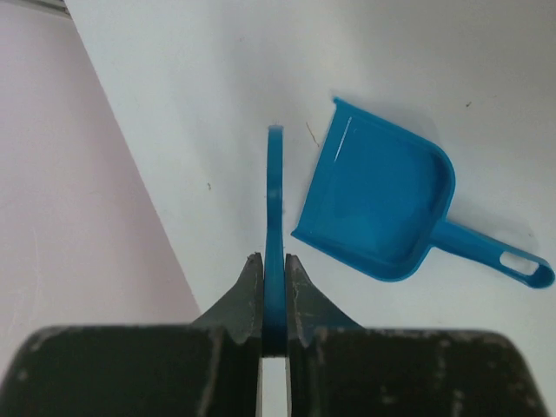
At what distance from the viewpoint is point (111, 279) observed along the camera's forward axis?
1.380 ft

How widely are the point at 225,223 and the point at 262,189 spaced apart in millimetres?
68

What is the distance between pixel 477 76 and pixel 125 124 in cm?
39.2

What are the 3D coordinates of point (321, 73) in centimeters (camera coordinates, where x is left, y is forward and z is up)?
(-3.4, 28.1, 11.5)

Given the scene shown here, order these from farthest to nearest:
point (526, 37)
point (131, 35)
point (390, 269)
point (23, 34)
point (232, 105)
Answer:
point (23, 34), point (131, 35), point (232, 105), point (390, 269), point (526, 37)

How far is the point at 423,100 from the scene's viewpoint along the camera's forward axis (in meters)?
0.24

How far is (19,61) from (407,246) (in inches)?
20.05

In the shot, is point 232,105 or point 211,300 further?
point 211,300

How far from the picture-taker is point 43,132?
41.9 cm

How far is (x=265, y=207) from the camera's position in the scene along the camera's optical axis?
34.3 centimetres

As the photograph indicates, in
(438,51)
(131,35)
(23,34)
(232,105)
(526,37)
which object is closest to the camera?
(526,37)

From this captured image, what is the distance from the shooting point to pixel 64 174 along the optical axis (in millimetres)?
420

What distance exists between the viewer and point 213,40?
33.2 centimetres

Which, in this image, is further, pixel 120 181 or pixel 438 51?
pixel 120 181

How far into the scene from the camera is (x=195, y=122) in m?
0.37

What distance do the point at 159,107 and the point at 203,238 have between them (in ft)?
0.53

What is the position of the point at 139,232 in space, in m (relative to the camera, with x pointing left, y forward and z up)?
(0.194, 0.463, -0.029)

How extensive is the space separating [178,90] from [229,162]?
0.10 metres

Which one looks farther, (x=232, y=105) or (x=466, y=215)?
(x=232, y=105)

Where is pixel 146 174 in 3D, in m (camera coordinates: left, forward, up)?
(0.172, 0.433, 0.047)

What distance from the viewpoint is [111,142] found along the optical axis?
47.6 cm

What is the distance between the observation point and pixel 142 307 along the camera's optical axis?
43.7cm

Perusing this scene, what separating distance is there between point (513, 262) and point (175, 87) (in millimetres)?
357
